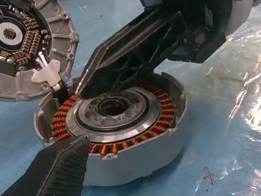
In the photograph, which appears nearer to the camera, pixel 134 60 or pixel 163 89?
pixel 134 60

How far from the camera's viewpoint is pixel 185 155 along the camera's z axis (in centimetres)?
16.0

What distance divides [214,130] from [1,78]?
5.61 inches

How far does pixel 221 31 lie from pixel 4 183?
0.539 feet

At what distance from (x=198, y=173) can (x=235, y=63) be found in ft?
0.50

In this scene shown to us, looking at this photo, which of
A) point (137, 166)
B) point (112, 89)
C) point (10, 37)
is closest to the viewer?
point (137, 166)

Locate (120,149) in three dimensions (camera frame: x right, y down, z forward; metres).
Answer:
(-0.005, 0.028, 0.137)

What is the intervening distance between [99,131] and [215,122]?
8.8cm

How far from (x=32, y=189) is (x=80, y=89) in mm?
87

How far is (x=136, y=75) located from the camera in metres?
0.15

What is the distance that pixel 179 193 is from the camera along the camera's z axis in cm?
13.7

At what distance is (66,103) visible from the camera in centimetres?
17.7

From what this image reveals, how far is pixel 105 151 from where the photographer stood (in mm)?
132

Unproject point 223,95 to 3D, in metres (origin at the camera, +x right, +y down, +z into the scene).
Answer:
(0.078, -0.002, 0.213)

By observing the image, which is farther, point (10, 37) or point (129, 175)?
point (10, 37)

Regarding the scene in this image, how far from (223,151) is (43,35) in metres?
0.15

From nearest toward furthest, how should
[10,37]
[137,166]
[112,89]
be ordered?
[137,166] → [112,89] → [10,37]

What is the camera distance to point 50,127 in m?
0.16

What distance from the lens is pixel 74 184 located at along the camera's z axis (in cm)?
8.4

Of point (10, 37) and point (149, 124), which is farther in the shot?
point (10, 37)

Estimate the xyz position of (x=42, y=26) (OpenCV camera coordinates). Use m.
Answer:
(-0.061, -0.050, 0.189)

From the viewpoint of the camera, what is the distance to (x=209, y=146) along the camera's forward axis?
0.17 m

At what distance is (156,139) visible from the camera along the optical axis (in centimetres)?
12.8
